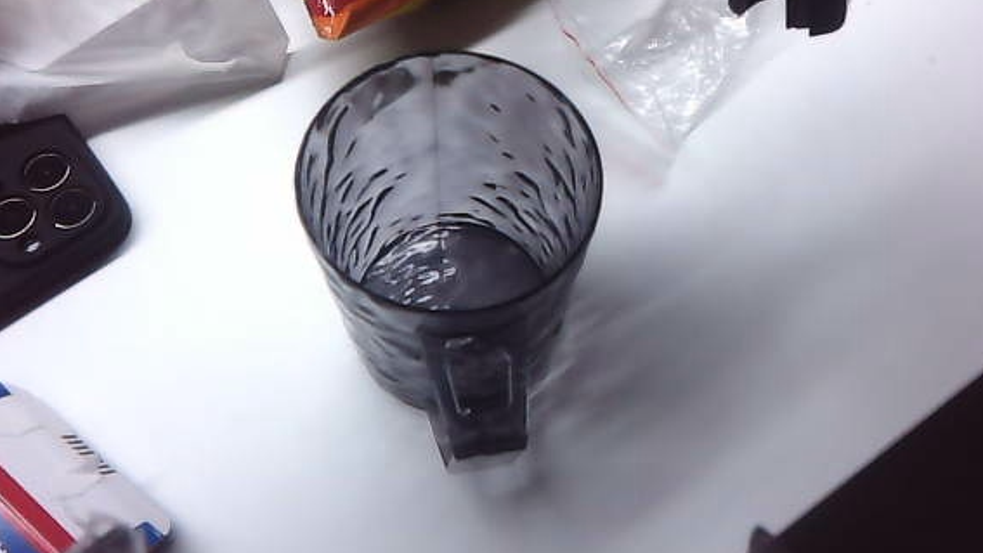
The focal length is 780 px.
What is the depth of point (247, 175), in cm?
30.0
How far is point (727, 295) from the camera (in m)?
0.289
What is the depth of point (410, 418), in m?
0.263
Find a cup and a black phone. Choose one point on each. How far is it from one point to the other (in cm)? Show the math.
Cup: pixel (448, 215), depth ≈ 28.0 cm
Black phone: pixel (19, 224), depth ≈ 27.5 cm
Offset across the image ≈ 14.8 cm
Depth offset = 28.0 − 27.5 = 0.5 cm
Total distance = √(offset across the image² + depth offset²) = √(14.8² + 0.5²) = 14.8 cm
